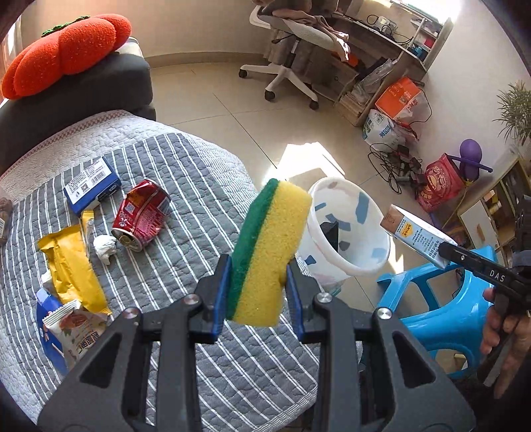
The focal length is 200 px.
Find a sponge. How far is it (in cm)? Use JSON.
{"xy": [275, 221], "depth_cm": 11.3}
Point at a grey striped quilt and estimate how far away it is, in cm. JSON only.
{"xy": [257, 378], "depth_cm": 18.9}
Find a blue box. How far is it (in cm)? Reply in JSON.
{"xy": [98, 180], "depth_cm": 23.6}
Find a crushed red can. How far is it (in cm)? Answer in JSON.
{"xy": [139, 221], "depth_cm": 22.4}
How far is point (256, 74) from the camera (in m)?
1.26
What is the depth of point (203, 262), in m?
0.26
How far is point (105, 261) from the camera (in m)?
0.20
